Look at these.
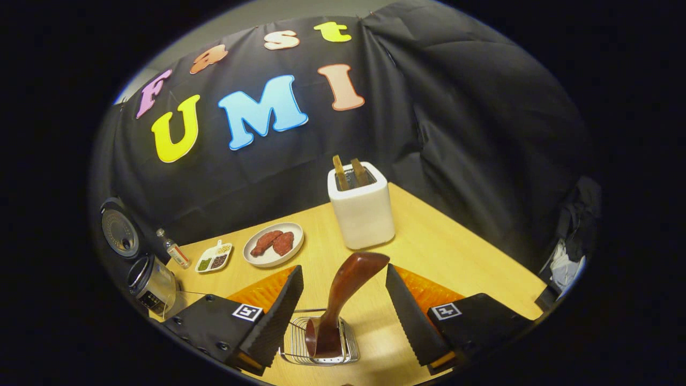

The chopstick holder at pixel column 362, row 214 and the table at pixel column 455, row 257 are 0.22 m apart.
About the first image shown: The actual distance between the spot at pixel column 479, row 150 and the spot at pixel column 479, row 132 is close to 0.09 m.
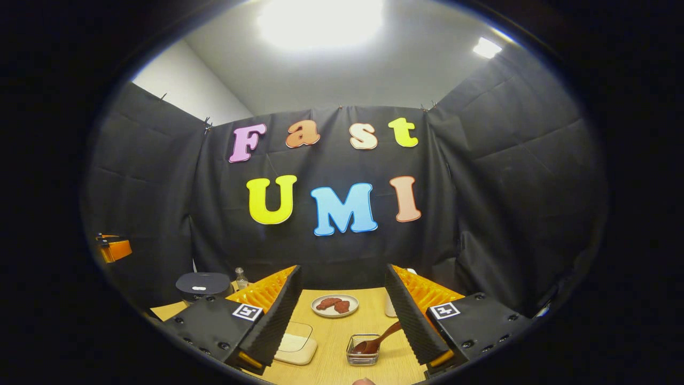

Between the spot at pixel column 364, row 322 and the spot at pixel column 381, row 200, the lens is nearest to the spot at pixel column 364, row 322.
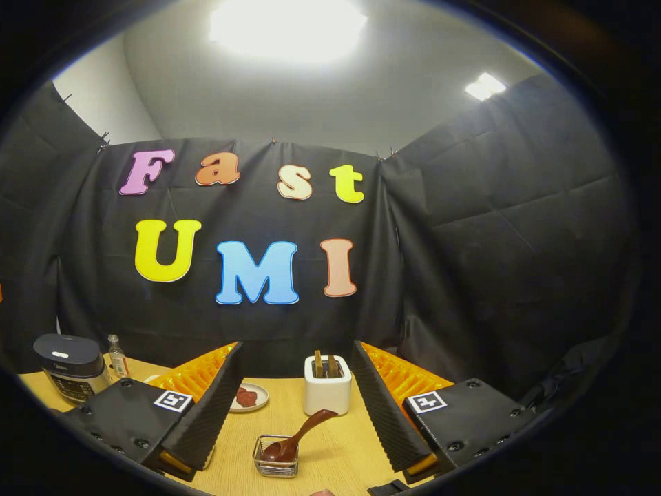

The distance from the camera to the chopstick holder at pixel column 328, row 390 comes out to 0.45 m.
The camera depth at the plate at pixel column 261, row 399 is 0.51 m.
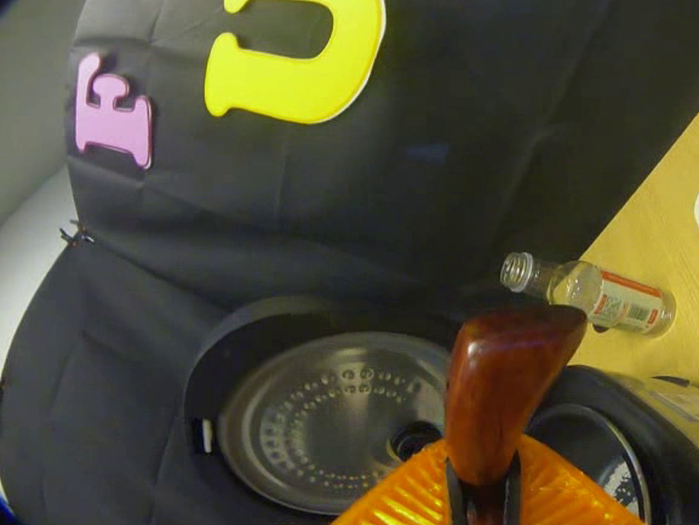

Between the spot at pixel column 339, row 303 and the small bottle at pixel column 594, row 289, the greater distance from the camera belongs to the small bottle at pixel column 594, row 289.
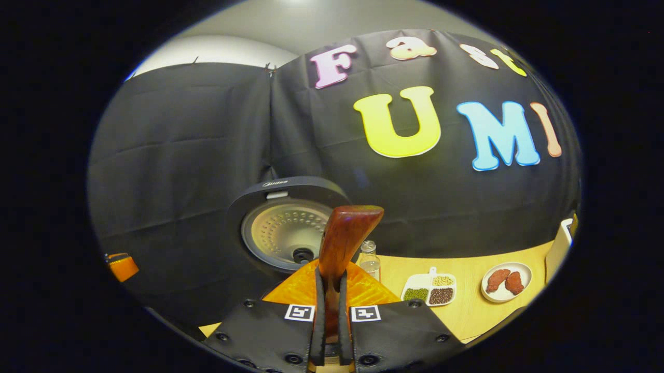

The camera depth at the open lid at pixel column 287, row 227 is 0.27 m.
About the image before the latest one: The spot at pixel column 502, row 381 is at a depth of 0.08 m.
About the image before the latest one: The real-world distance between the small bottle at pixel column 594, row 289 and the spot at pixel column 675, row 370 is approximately 0.15 m.
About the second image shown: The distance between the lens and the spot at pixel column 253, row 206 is 0.98 m.
